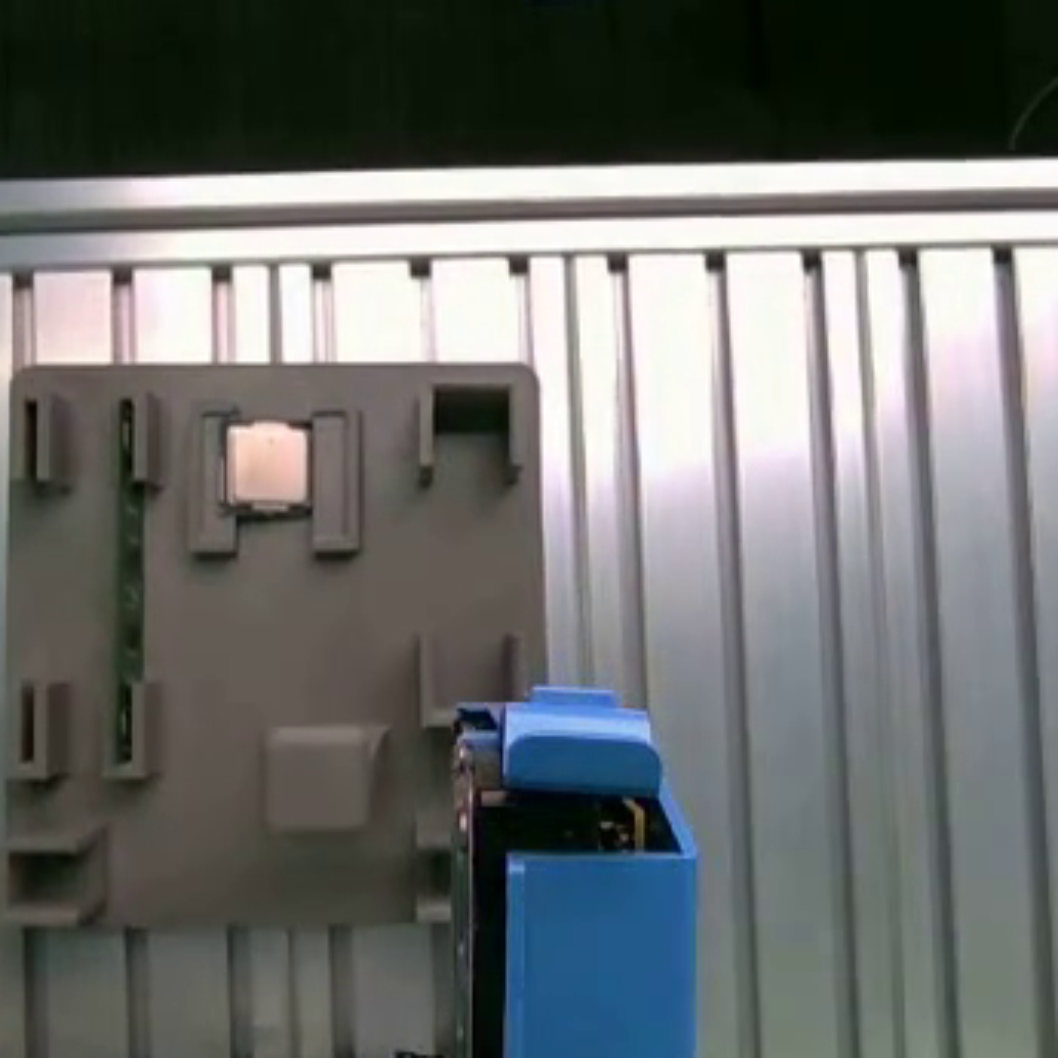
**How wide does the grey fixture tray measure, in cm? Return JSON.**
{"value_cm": 20.5}

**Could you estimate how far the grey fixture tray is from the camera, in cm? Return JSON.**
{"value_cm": 46.8}

